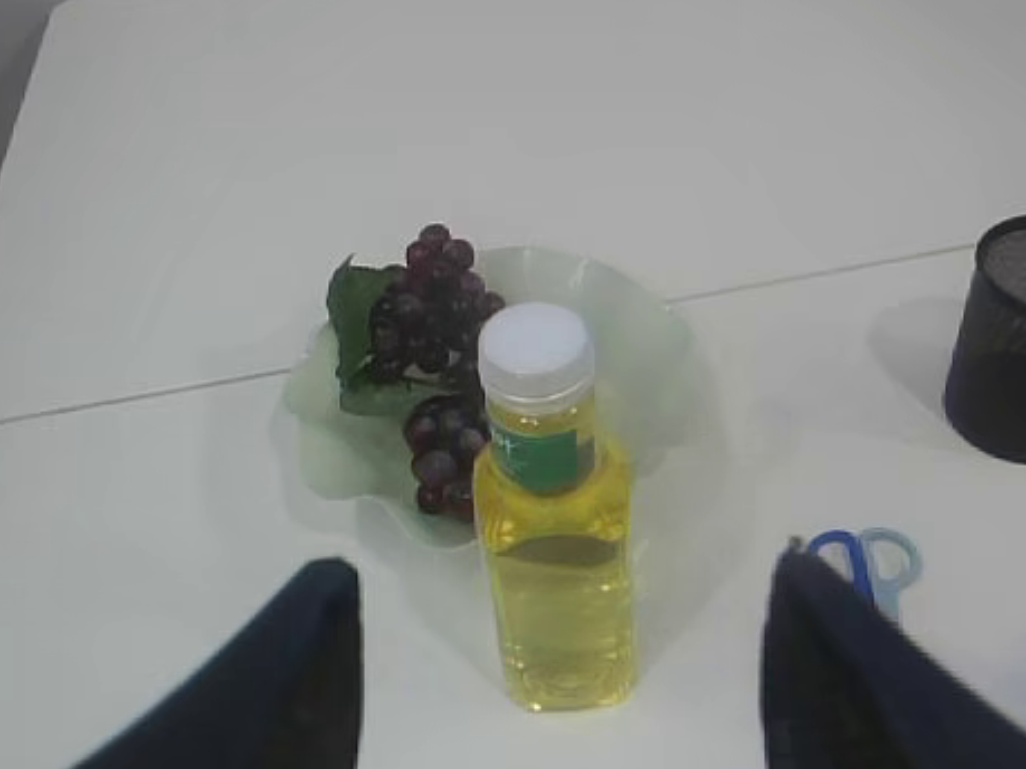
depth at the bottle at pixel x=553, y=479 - 15.7 inches
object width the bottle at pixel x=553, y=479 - 2.3 inches
